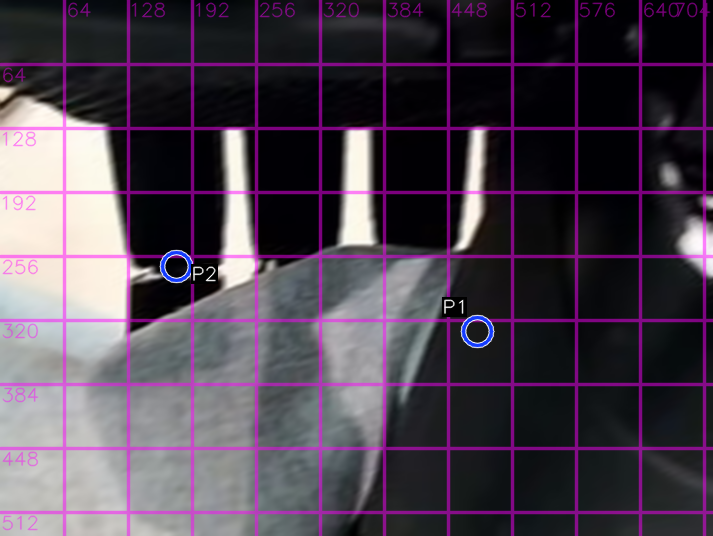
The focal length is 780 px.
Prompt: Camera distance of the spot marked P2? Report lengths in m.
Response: 0.123 m

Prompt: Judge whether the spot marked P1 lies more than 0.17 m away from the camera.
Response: no

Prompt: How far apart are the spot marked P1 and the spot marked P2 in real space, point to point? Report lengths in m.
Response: 0.065 m

